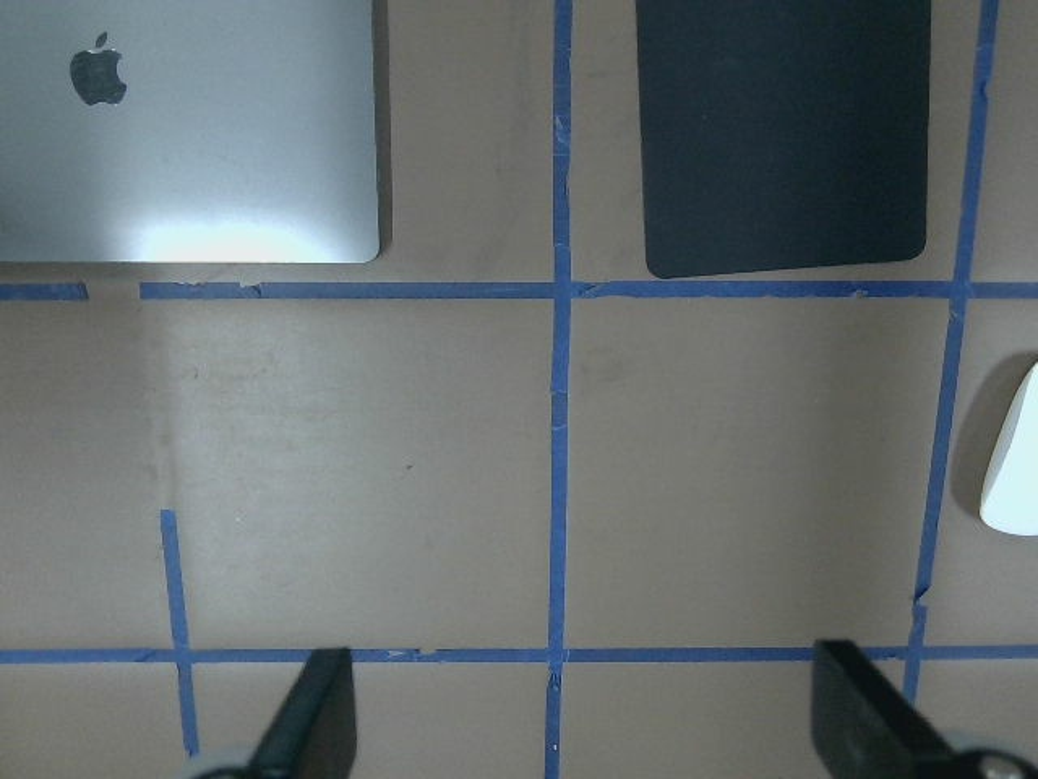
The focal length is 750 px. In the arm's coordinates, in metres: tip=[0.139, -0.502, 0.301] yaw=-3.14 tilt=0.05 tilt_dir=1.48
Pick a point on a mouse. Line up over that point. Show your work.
Mouse: pixel (1011, 482)
Going straight down, the gripper lands at: (546, 412)
Offset right in the image: about 0.289 m
Offset up in the image: about -0.048 m
Image right, in the arm's axes = (cos(yaw), sin(yaw)) = (cos(-3.14), sin(-3.14)) = (-1.000, -0.002)
Image up, in the arm's axes = (-sin(yaw), cos(yaw)) = (0.002, -1.000)
Move = offset right * image right + offset up * image up = 0.289 * (-1.000, -0.002) + (-0.048) * (0.002, -1.000) = (-0.289, 0.047) m
New position = tip + move = (0.139, -0.502) + (-0.289, 0.047) = (-0.150, -0.455) m
Length of the move = sqrt((-0.289)^2 + 0.047^2) = 0.293 m
Lined up before moving (within 0.02 m)? 0.293 >= 0.02, so no
